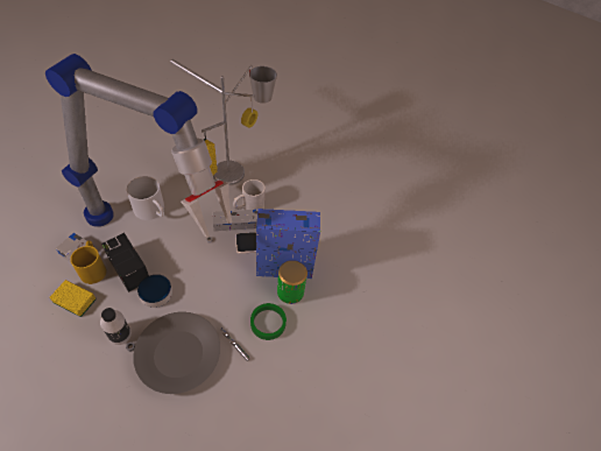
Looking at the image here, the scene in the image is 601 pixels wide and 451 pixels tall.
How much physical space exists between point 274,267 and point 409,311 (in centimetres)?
38.6

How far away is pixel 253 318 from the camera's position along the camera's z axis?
1176mm

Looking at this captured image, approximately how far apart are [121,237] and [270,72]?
2.056 feet

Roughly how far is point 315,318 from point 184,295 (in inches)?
13.95

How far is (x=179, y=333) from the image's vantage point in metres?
1.16

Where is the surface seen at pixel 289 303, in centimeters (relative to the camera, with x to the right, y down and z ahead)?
(-3.0, 20.9, 122.9)

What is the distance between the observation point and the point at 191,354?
3.698ft

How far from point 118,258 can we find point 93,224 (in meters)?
0.20

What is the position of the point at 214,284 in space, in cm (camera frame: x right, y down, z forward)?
(-23.4, 16.2, 125.3)

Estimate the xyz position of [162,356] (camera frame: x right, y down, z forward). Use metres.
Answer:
(-0.338, 0.319, 1.120)

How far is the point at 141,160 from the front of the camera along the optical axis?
150.9cm

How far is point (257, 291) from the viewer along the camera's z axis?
49.21 inches

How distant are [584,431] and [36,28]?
236.0 cm

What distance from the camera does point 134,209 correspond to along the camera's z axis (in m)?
1.34

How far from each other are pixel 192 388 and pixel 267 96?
2.672ft

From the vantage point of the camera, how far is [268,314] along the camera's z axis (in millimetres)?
1213

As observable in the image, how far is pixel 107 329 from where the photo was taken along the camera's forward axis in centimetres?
106.3

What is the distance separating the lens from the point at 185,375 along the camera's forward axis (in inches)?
43.13
